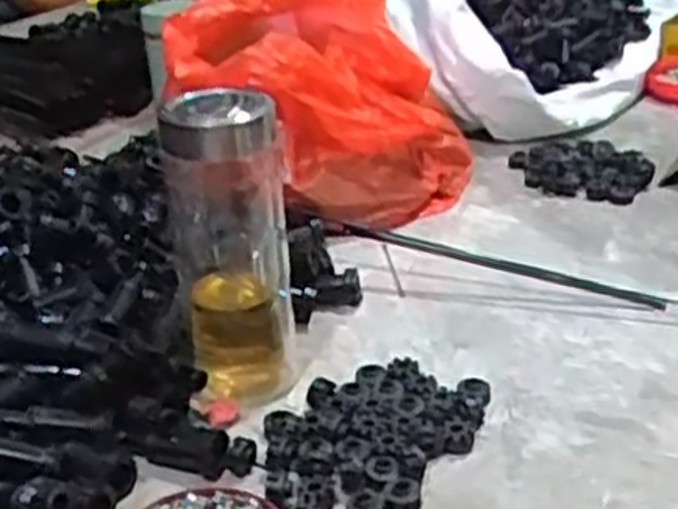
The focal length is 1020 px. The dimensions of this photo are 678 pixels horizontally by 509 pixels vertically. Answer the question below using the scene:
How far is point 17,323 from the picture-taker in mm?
575

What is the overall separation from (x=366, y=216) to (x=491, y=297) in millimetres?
138

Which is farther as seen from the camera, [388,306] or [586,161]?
[586,161]

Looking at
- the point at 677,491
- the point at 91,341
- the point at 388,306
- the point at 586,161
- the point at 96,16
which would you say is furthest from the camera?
the point at 96,16

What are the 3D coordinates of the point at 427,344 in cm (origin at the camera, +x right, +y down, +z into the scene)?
(5.6, 5.7, 64.7)

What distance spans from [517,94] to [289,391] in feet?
1.354

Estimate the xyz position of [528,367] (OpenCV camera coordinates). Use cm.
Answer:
(11.2, 6.7, 60.9)

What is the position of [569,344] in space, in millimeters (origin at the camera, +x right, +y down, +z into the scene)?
(141, 55, 631)

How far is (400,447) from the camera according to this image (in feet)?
1.747

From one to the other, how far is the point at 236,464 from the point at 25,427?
11.3 cm

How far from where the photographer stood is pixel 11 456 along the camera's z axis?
0.519m

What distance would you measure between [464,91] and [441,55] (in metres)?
0.039

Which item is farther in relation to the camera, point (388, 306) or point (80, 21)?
point (80, 21)

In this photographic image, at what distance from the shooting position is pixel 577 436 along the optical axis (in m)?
0.554

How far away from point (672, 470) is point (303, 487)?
0.609ft

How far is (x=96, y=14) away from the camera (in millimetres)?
1360

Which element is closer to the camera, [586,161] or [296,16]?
[586,161]

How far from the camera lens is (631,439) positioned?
1.784ft

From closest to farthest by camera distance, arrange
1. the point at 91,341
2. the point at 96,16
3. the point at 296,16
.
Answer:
1. the point at 91,341
2. the point at 296,16
3. the point at 96,16

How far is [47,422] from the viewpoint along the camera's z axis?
1.790 ft

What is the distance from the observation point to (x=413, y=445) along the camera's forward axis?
531 mm

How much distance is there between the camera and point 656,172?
849mm

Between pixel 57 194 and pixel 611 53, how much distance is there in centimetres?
55.9
